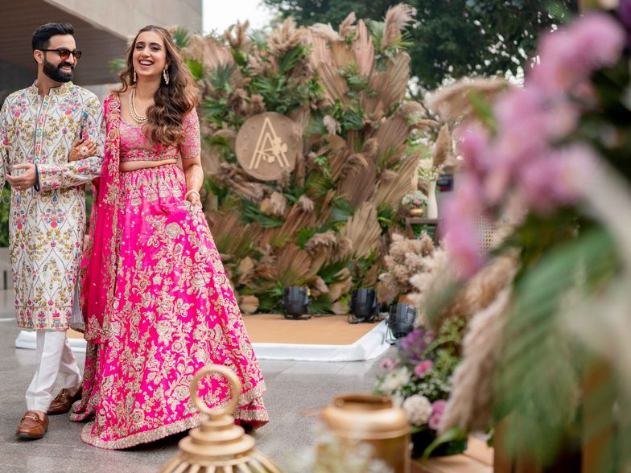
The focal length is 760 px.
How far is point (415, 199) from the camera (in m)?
7.85
